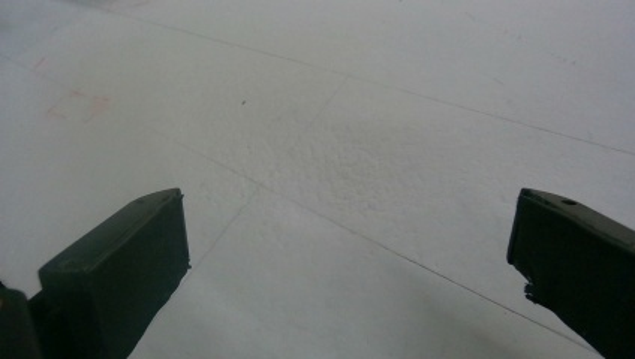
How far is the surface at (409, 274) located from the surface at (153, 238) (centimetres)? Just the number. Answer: 10.6
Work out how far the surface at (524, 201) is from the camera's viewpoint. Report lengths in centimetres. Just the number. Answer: 8.4
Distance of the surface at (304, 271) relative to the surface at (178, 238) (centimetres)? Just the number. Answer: 7.5
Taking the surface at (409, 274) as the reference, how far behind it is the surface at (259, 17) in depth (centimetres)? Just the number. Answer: 12.9
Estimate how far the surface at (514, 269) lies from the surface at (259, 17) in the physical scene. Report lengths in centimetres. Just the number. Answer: 25.5
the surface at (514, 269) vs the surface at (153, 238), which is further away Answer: surface at (514, 269)
